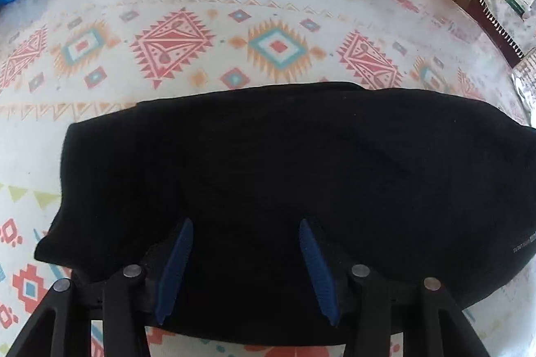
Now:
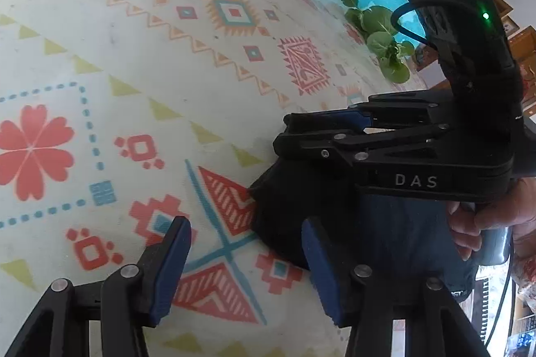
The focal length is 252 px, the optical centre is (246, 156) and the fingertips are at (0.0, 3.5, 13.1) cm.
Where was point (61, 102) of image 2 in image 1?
out of view
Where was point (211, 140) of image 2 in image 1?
[48, 201]
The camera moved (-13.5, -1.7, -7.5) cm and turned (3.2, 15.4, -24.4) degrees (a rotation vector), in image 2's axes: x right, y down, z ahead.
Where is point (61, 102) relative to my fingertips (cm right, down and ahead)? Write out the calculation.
Match in image 1: out of view, so can't triangulate
Estimated depth: about 11.5 cm
Right of the camera: about -10.7 cm
Down from the camera: about -3.1 cm
From the fingertips = (right, down, depth) - fingertips = (-10.7, -3.1, 11.5) - (0.0, 3.5, 13.1) = (-10.7, -6.6, -1.6) cm
Is that point where the fingertips would close? no
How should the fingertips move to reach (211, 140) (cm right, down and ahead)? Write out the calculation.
Match in image 1: (48, 201)
Lens distortion: too large to triangulate
Estimated depth: about 16.0 cm
Right of the camera = (x - centre x) * depth / focal length = (211 - 246) * 16.0 / 252 = -2.2 cm
Down from the camera = (y - centre y) * depth / focal length = (140 - 156) * 16.0 / 252 = -1.0 cm
From the fingertips = (right, down, depth) - fingertips = (-2.2, -1.0, 16.0) - (0.0, 3.5, 13.1) = (-2.2, -4.5, 2.9) cm
Is that point where the fingertips would close? no
